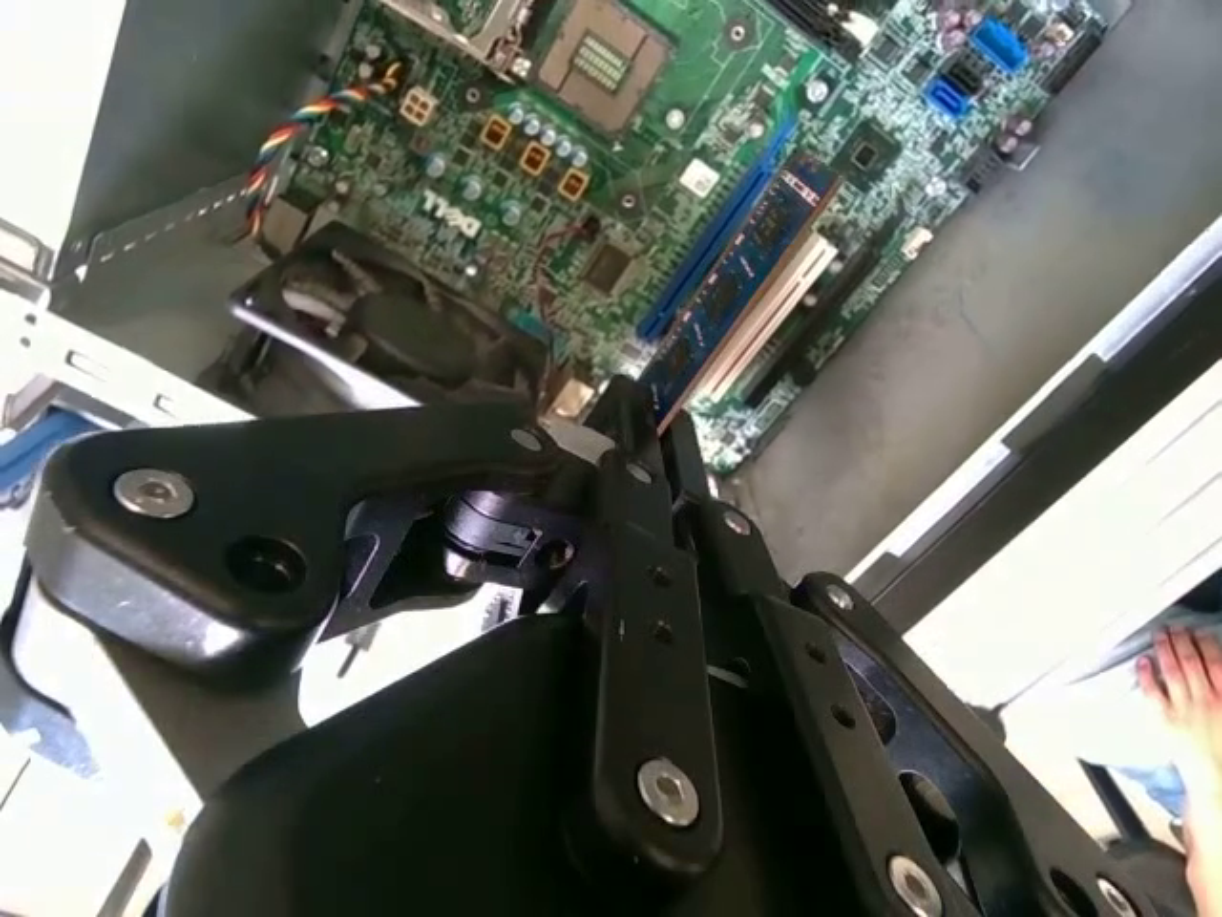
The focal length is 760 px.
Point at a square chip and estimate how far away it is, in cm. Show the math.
Pixel: (604, 58)
Endpoints: (558, 33), (646, 90)
Size in pixels = √((646 - 558)² + (90 - 33)²) = 105 px
Real size ≈ 4.0 cm
Distance = focal length · real size / size in pixels = 760 · 4.0 / 105 = 29.0 cm
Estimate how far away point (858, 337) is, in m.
0.350
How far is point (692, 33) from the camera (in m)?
0.289
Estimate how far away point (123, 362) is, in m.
0.189
